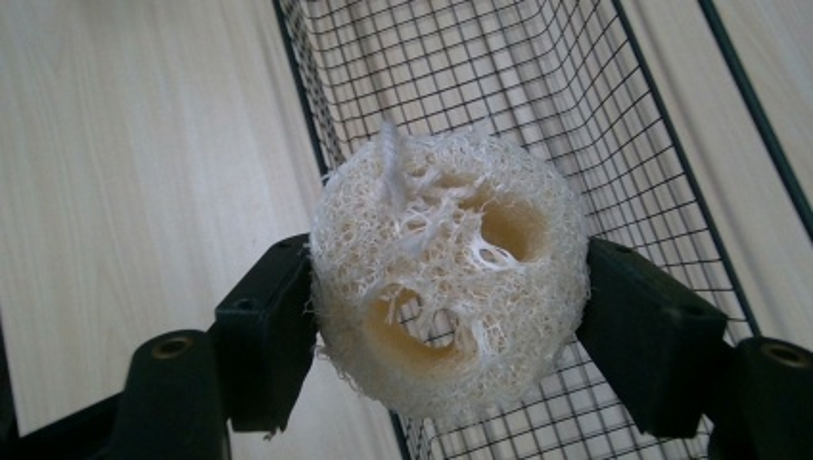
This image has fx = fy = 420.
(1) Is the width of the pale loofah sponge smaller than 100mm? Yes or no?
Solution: Yes.
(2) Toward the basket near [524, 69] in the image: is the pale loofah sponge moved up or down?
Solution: up
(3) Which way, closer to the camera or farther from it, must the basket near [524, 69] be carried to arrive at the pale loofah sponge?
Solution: closer
